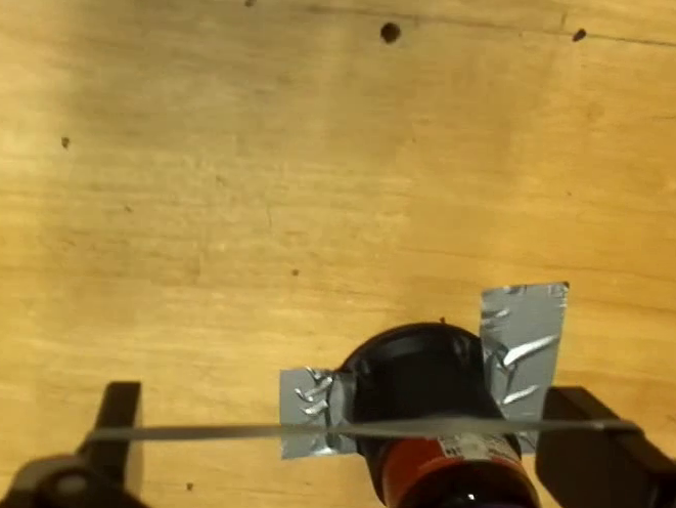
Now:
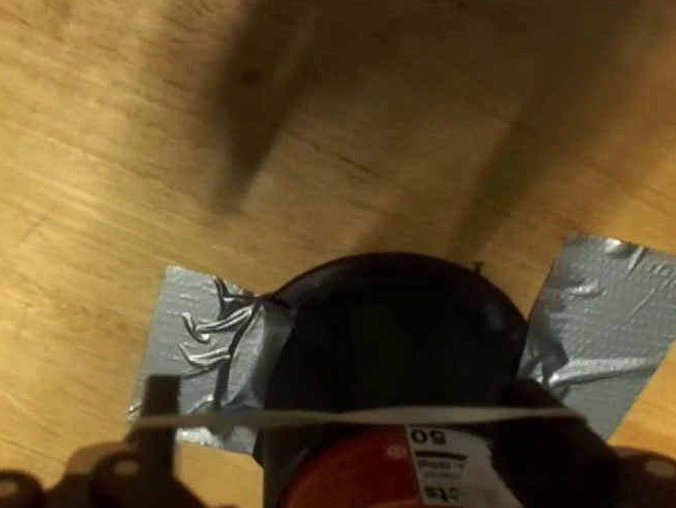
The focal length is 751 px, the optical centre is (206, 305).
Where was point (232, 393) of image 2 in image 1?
[335, 423]
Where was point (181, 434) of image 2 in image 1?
[314, 453]
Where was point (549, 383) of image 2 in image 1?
[505, 365]
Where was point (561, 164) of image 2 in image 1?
[464, 261]
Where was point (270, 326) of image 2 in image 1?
[344, 384]
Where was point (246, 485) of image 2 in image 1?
[358, 468]
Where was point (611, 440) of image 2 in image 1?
[552, 383]
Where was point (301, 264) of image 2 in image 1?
[348, 348]
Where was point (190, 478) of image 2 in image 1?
[324, 477]
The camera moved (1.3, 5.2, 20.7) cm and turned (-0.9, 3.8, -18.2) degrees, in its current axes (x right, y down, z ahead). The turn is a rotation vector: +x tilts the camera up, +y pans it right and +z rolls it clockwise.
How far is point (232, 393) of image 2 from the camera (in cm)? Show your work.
Match in image 1: (335, 423)
Lens distortion: small
Without the rotation = (335, 423) rotated by (0.9, -3.8, 18.2) degrees = (244, 437)
Shift in y = 437 - 393 = 44 px
Pixels from centre = 437 - 305 = 132 px
Depth = (focal length * move down - pixels from centre * move ahead) / shift = (751 * 5.2 - 132 * 20.7) / 44 = (3905.2 - 2732.4) / 44 = 1172.8 / 44 = 26.7 cm
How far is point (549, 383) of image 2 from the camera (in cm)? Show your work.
Match in image 1: (505, 365)
Lens distortion: small
Without the rotation = (505, 365) rotated by (0.9, -3.8, 18.2) degrees = (418, 433)
Shift in x = 418 - 549 = -131 px
Pixels from centre = 418 - 206 = 212 px
Depth = (focal length * move right - pixels from centre * move ahead) / shift = (751 * 1.3 - 212 * 20.7) / (-131) = (976.3 - 4388.4) / (-131) = -3412.1 / (-131) = 26.0 cm
